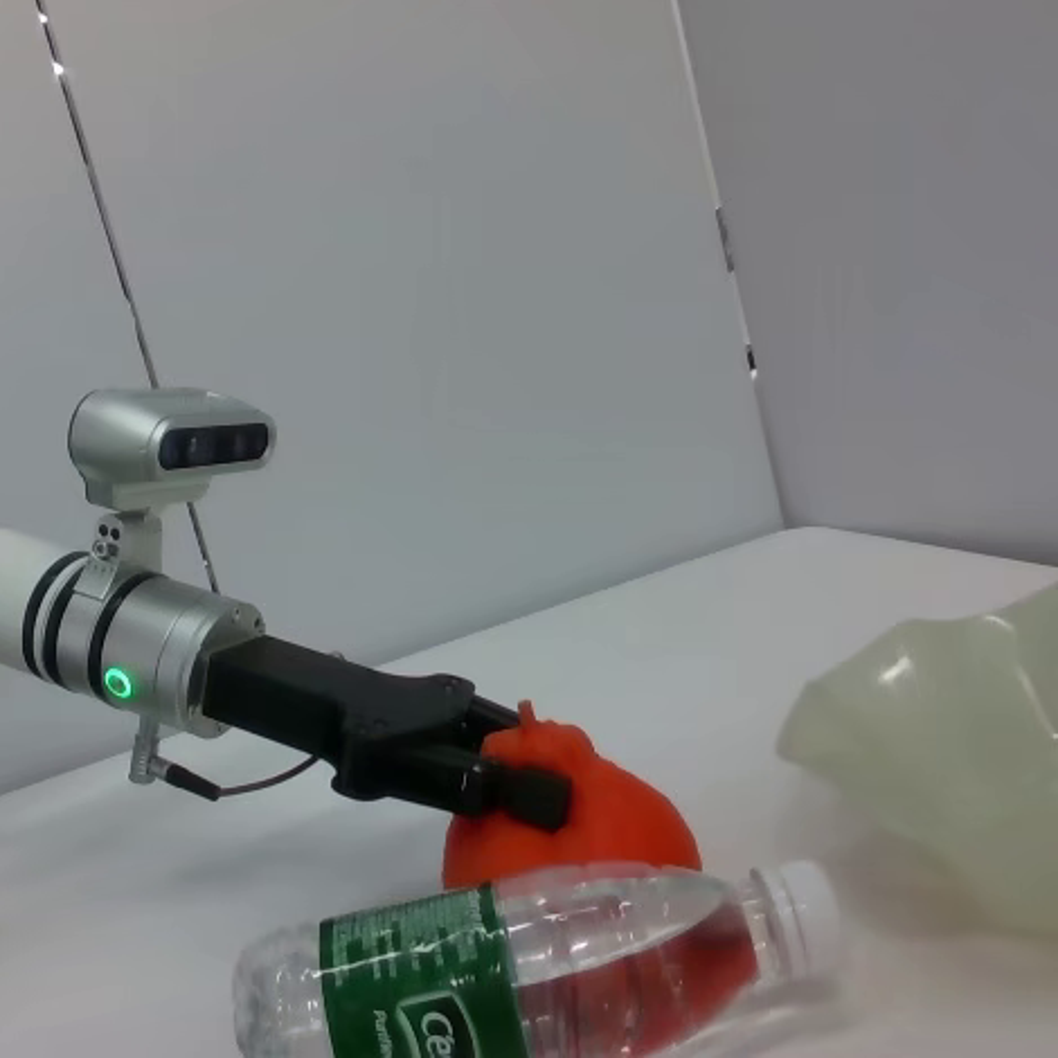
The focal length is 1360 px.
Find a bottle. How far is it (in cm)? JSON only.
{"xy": [611, 957], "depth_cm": 40.0}
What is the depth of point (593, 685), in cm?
74.6
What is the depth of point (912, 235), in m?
0.784
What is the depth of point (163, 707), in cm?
54.2
